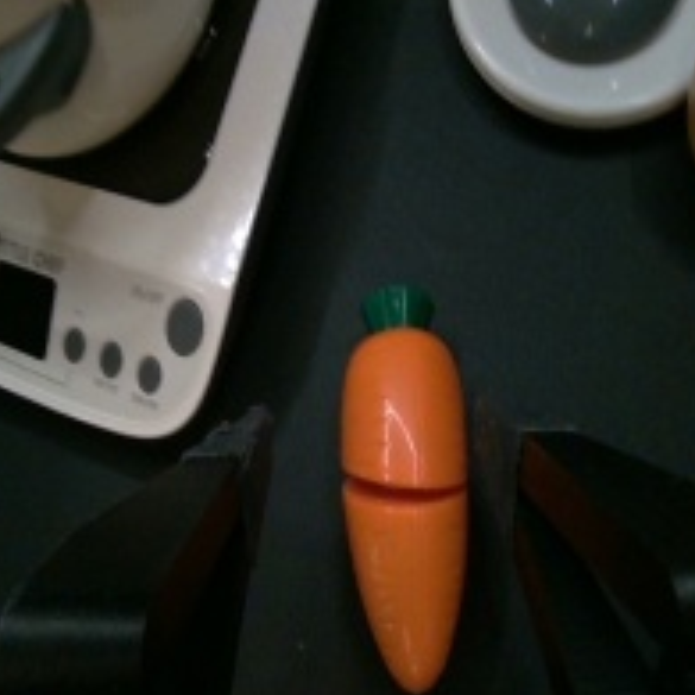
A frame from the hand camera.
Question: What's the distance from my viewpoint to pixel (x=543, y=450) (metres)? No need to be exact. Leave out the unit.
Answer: 0.11

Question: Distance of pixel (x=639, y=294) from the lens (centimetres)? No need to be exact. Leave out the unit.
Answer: 18

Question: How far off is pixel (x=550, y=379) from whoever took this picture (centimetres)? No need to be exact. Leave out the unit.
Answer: 18

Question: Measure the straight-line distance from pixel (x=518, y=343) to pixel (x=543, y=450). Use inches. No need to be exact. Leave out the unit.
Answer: 3

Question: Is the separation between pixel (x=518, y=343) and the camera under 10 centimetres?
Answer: no

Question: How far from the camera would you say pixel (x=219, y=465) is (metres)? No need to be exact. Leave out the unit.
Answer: 0.11

